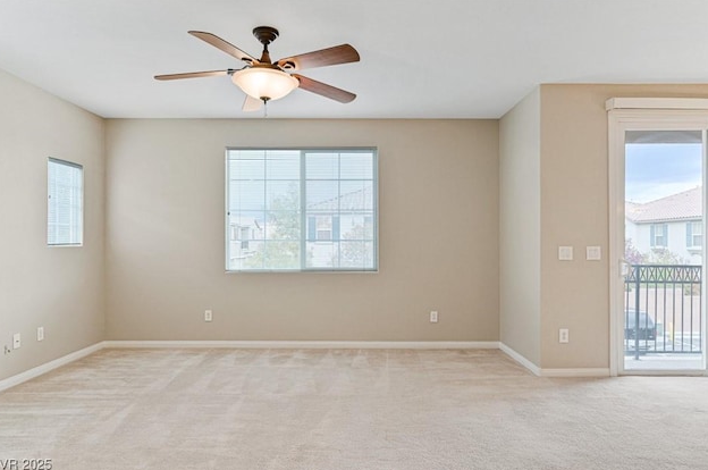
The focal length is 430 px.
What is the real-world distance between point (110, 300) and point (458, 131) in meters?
4.38

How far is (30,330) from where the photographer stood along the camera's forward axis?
3.74 metres

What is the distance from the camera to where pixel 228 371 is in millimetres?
3900

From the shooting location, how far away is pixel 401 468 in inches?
89.4

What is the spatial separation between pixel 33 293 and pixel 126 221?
1270mm

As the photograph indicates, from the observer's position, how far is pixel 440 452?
2431mm

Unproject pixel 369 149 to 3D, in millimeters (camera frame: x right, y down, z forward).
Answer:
(172, -969, 4845)

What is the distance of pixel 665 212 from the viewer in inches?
153

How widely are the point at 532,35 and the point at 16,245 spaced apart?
14.3 feet

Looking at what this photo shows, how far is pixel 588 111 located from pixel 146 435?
4.29m

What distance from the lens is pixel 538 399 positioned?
326cm

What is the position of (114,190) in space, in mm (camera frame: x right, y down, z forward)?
(-2719, -507, 4820)

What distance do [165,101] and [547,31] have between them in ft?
11.3

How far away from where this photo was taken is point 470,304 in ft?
15.9

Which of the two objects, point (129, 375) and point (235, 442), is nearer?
point (235, 442)

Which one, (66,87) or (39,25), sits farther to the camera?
(66,87)

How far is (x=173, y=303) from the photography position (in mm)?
4804

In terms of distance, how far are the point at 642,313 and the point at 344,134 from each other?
3.44 metres

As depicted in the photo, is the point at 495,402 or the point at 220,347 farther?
the point at 220,347

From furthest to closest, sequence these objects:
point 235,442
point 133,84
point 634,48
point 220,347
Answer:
point 220,347 > point 133,84 > point 634,48 > point 235,442

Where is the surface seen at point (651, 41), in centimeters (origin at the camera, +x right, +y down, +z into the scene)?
(207, -135, 300)

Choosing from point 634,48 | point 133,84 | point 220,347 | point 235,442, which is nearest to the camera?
point 235,442

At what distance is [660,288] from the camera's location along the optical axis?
3.86 meters
